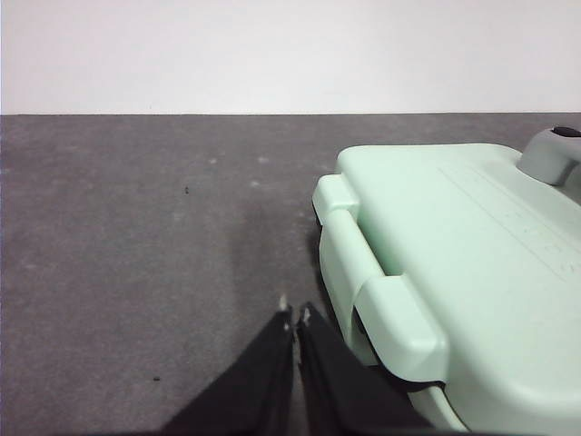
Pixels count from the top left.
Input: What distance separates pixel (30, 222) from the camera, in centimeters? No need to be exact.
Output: I'd estimate 38 cm.
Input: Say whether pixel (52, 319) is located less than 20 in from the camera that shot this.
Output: Yes
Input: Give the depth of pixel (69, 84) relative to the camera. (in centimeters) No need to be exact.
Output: Estimated at 64 cm.
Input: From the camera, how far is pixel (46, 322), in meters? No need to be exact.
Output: It's roughly 0.28 m from the lens.
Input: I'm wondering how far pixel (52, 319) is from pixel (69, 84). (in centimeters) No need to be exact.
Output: That's roughly 48 cm.
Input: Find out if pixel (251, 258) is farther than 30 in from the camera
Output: No
